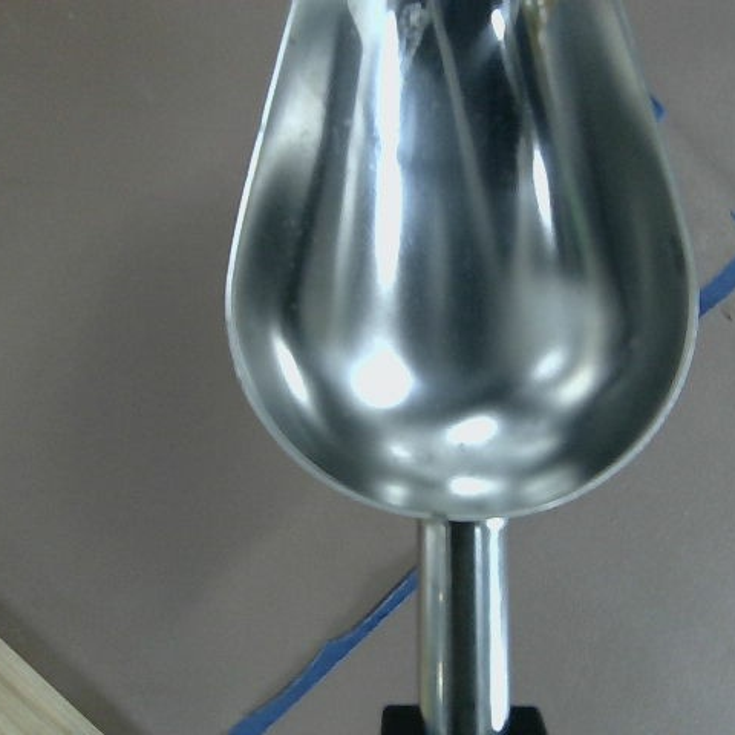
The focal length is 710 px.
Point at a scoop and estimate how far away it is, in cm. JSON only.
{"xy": [463, 287], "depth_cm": 13.6}
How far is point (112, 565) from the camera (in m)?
0.28
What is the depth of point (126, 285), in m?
0.29
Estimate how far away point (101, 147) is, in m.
0.29
